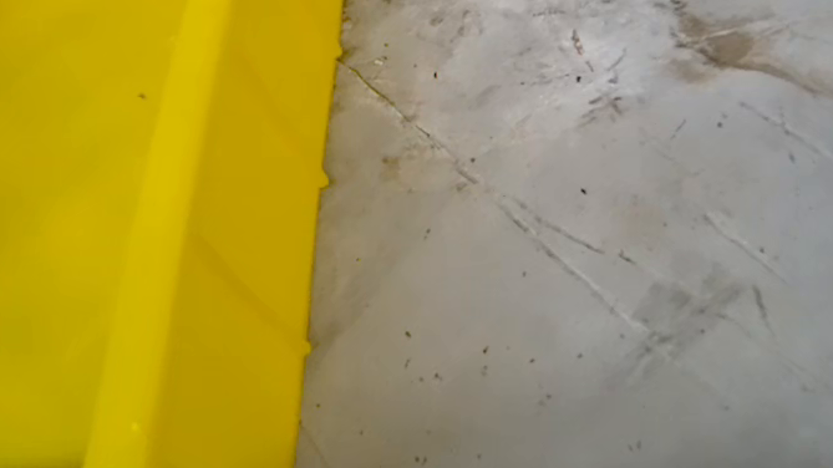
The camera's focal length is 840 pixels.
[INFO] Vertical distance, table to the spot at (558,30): 0.0 cm
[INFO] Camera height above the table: 18.2 cm
